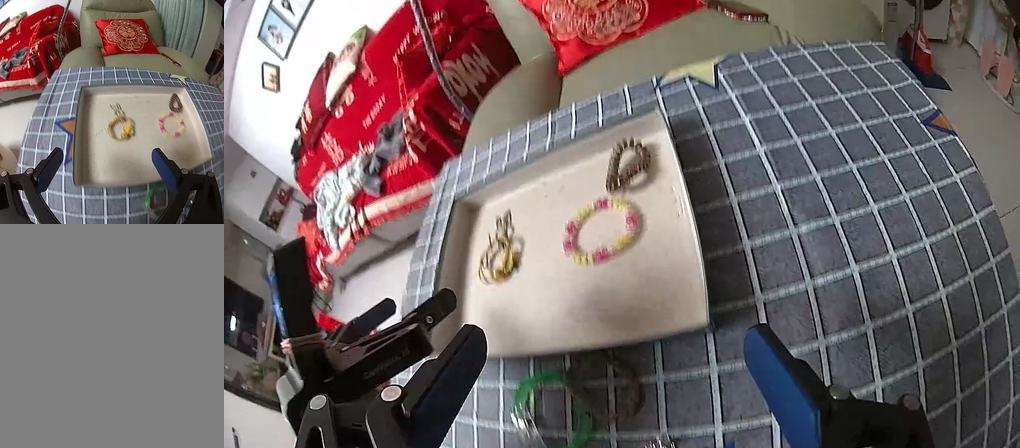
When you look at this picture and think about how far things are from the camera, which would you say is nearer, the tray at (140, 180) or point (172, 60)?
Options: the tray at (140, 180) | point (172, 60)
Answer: the tray at (140, 180)
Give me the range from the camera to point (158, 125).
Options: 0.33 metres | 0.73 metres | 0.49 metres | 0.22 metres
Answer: 0.22 metres
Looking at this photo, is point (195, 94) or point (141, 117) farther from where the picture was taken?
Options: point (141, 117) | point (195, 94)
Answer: point (195, 94)
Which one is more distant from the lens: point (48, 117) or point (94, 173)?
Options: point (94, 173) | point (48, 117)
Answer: point (48, 117)
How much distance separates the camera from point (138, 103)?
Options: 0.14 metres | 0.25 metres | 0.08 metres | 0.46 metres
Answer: 0.25 metres
